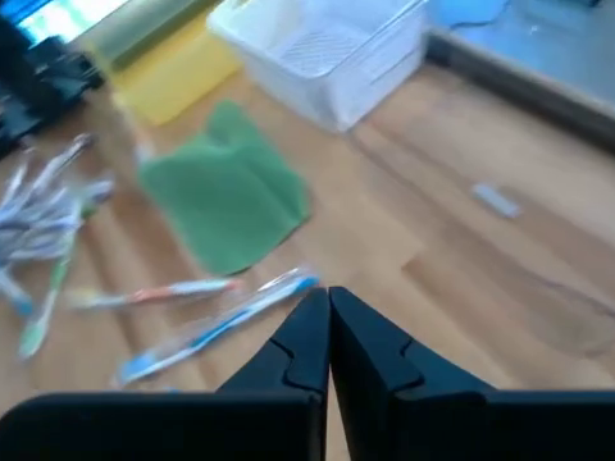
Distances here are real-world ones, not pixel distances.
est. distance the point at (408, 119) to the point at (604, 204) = 17.5 centimeters
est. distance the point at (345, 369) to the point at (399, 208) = 28.6 centimeters
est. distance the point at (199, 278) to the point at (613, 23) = 44.5 centimeters
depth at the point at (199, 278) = 37.9 centimeters
